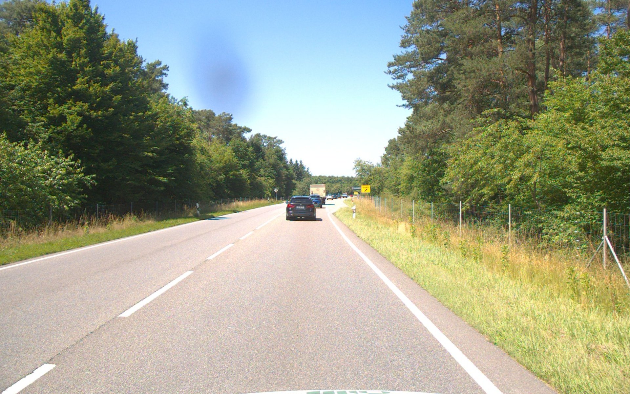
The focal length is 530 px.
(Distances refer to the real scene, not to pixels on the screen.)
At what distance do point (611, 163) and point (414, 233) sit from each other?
7580mm

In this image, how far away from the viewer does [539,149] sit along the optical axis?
18.7 meters

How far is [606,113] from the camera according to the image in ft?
59.1

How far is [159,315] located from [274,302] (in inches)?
64.8

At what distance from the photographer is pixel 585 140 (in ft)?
48.4

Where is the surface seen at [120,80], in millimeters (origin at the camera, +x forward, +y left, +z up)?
(29894, 11250, 6070)

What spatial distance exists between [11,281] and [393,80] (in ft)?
130

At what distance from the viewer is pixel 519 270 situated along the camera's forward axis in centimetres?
996

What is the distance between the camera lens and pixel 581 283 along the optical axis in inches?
313

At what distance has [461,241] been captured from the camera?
13425 mm

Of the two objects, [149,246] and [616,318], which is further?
[149,246]

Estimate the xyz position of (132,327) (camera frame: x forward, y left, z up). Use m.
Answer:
(6.15, 2.18, -1.47)

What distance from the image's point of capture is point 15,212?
2135 centimetres

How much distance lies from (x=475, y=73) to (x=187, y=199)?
3235 centimetres

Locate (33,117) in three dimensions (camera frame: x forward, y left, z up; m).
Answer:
(28.62, 15.49, 3.95)

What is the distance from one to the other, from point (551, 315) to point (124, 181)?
3116 centimetres

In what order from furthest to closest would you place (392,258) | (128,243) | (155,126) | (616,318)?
(155,126) > (128,243) > (392,258) > (616,318)

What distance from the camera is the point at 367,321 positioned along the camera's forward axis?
21.6ft

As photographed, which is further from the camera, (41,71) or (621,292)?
(41,71)

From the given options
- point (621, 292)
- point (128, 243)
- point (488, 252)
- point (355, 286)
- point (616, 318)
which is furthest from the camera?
point (128, 243)

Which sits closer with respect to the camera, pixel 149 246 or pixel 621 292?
pixel 621 292

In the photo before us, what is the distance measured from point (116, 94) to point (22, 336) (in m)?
28.0

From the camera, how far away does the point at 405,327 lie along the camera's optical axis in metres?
6.36
